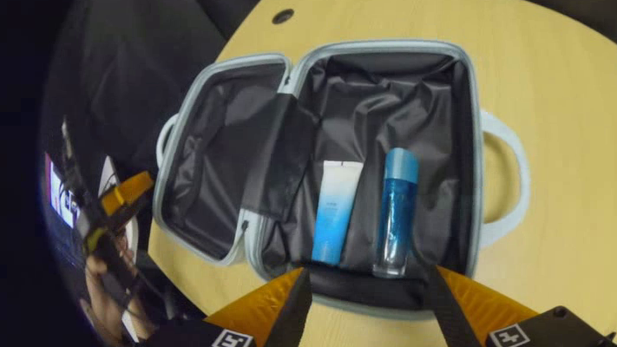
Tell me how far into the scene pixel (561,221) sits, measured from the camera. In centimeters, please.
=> It's roughly 21.9 cm from the lens.
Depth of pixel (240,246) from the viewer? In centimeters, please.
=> The camera is 30.5 cm from pixel (240,246).
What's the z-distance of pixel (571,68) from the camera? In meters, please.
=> Close to 0.251 m.
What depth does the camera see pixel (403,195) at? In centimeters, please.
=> Maybe 26.8 cm.
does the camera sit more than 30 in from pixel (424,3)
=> no
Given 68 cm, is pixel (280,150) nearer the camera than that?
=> yes
